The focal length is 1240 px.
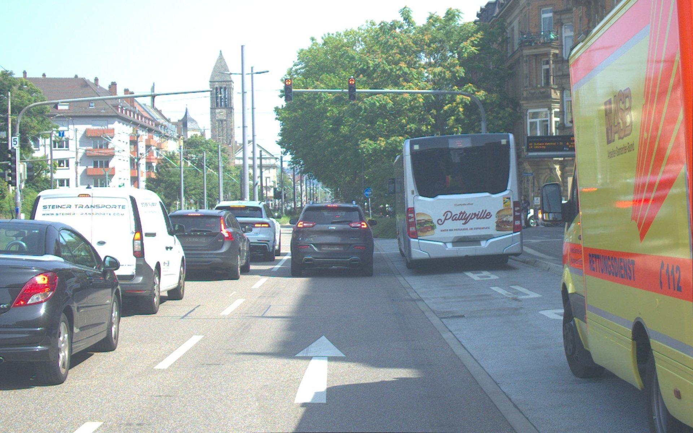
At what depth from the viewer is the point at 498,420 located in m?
8.92

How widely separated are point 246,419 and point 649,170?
3.72 metres

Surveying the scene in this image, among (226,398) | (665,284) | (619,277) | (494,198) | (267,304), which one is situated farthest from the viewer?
(494,198)

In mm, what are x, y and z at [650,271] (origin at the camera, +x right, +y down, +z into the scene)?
(1734, 335, 6990)

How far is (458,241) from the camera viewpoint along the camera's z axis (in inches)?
1060

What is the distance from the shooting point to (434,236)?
27.0 m

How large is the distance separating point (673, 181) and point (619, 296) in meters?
2.14

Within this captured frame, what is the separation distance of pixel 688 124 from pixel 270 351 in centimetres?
793

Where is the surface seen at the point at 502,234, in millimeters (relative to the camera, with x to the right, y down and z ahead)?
(3451, 482, 26898)

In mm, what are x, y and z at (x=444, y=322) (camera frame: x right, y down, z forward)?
(1331, 1459, 16433)

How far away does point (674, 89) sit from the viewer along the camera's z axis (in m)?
6.01

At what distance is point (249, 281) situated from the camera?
25.3 m

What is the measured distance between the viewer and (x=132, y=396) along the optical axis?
32.8ft

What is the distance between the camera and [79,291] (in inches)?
406

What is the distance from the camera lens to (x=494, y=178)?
1060 inches

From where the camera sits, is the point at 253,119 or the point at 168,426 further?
the point at 253,119

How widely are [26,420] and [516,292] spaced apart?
1313 cm

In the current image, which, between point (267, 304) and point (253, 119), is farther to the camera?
point (253, 119)

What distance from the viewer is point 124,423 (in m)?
8.69

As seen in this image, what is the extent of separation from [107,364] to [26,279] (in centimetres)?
206

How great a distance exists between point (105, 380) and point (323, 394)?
82.6 inches

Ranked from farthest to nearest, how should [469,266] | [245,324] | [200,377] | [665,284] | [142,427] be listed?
[469,266] > [245,324] > [200,377] > [142,427] > [665,284]

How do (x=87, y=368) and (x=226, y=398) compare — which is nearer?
(x=226, y=398)
